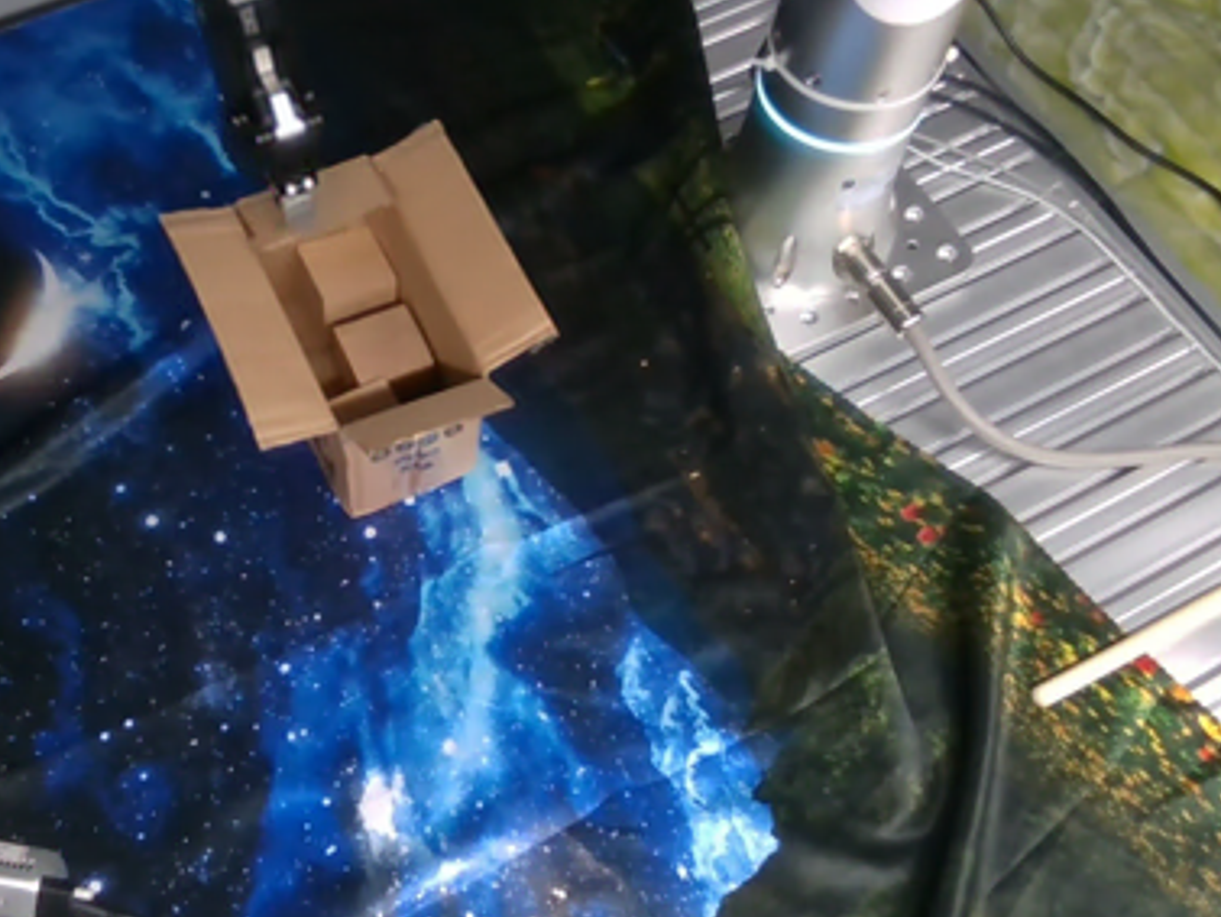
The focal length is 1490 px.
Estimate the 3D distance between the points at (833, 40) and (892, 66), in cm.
4.4
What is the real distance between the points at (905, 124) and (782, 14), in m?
0.122
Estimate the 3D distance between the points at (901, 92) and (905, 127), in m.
0.050
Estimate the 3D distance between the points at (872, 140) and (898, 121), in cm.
2.2
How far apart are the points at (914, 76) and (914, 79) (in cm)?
0.4
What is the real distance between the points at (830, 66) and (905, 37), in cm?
5.4
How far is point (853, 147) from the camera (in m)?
1.072
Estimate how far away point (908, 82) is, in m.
1.019
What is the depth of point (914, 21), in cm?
96.5
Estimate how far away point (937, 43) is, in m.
0.995
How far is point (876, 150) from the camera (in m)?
1.078
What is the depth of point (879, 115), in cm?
104.2
